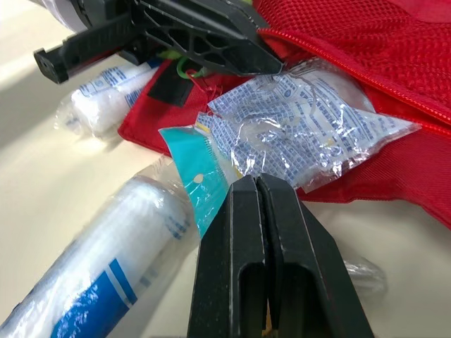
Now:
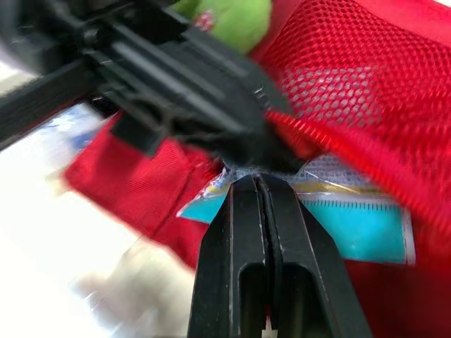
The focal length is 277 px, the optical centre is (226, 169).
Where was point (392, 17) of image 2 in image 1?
out of view
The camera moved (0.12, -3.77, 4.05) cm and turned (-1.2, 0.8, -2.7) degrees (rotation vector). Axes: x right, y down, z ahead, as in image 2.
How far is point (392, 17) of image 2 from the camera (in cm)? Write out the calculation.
Same point in image 1: out of view, so can't triangulate
Depth ≈ 12.9 cm
